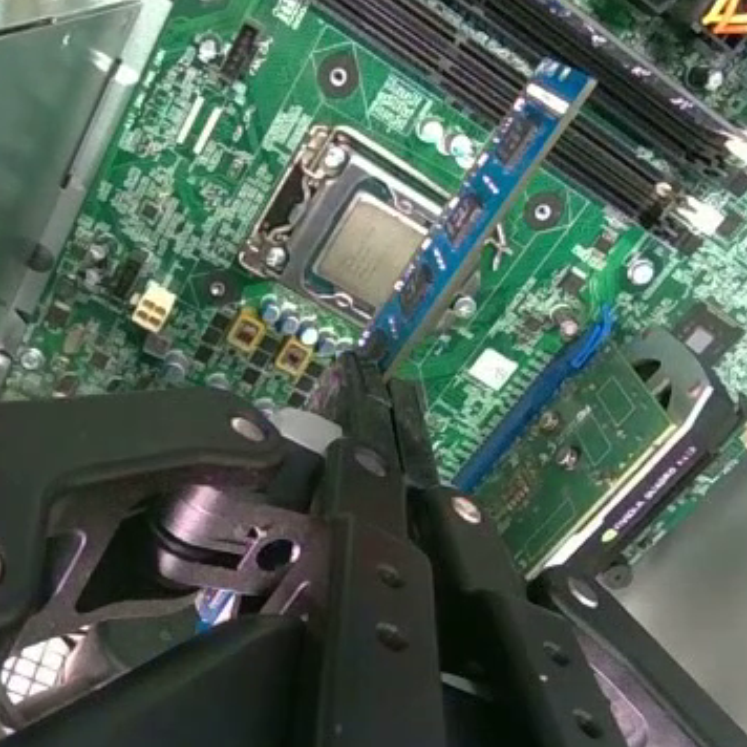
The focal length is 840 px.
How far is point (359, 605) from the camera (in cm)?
8.8
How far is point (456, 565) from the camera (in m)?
0.12
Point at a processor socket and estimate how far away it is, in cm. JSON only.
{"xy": [361, 240], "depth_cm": 25.9}
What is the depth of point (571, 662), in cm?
9.7
